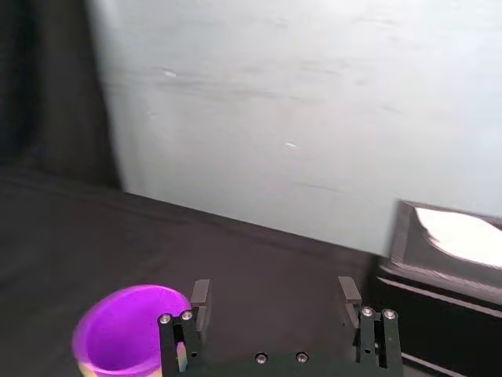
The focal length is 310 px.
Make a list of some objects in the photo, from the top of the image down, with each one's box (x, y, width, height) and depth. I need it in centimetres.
- black box: [363, 202, 139, 175], 22.4 cm
- purple cup: [72, 285, 119, 92], 21.0 cm

